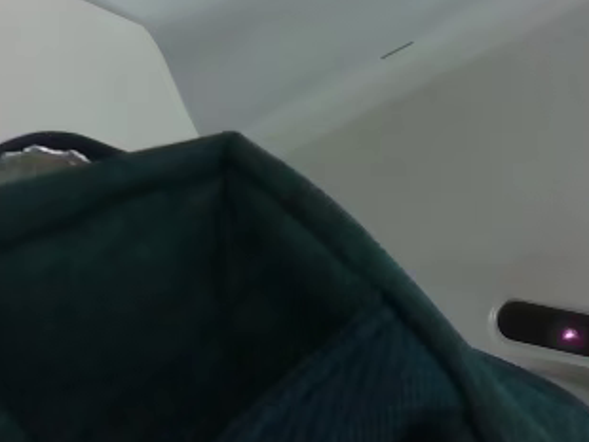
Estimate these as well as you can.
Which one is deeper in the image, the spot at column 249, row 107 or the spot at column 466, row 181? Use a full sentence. For the spot at column 466, row 181 versus the spot at column 249, row 107, the deeper object is the spot at column 466, row 181.
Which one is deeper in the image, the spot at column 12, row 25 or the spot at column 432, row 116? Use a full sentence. For the spot at column 432, row 116 versus the spot at column 12, row 25, the deeper object is the spot at column 432, row 116.
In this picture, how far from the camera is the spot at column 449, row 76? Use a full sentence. From the viewpoint of this photo, the spot at column 449, row 76 is 1.55 m away.
